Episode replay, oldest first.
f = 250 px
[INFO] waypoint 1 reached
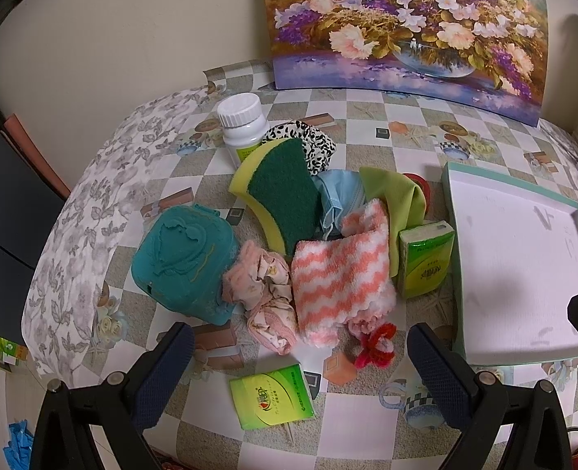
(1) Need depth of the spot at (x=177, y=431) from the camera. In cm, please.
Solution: 17.3 cm
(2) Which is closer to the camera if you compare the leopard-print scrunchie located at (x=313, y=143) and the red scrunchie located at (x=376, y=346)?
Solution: the red scrunchie
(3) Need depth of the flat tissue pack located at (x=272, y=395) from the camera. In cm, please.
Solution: 16.7 cm
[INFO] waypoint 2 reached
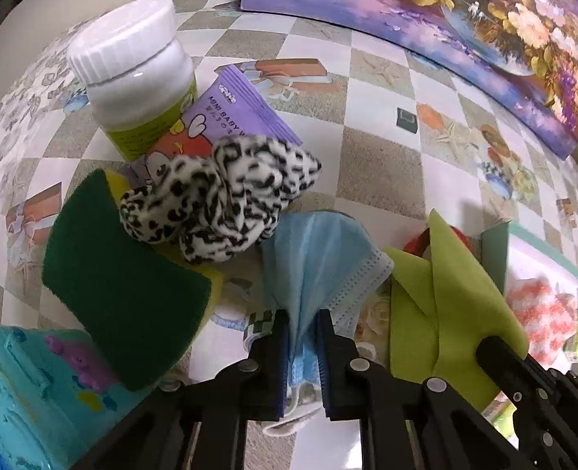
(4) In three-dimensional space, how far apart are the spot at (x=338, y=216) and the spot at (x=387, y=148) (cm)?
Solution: 8.6 cm
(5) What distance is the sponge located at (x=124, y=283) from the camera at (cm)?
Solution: 8.7 cm
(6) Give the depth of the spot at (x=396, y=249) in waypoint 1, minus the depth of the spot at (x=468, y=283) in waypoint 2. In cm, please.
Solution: 8.1 cm
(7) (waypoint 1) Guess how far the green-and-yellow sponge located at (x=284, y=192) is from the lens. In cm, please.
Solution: 21.1 cm
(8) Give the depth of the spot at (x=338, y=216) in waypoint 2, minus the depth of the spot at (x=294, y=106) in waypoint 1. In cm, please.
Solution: -28.1 cm
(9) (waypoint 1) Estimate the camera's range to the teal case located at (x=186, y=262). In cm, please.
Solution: 17.1 cm
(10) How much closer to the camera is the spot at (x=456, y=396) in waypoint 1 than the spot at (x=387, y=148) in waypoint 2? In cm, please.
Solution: 11.3 cm
